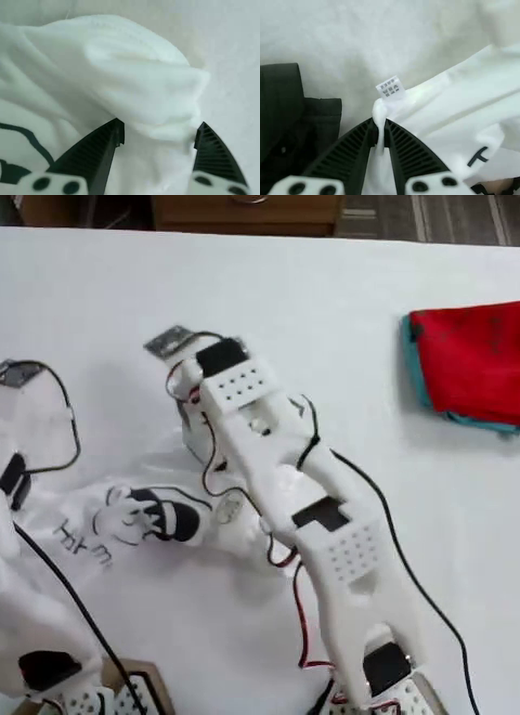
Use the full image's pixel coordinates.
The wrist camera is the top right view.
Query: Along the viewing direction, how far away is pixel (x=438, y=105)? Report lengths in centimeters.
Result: 14 centimeters
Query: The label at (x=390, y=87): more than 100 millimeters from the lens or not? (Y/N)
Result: Y
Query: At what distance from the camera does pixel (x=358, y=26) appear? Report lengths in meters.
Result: 0.11 meters
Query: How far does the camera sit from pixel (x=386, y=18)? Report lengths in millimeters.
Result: 114 millimeters
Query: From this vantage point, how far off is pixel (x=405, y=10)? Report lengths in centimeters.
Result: 11 centimeters
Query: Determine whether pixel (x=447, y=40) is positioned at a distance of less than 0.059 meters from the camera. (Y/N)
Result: N
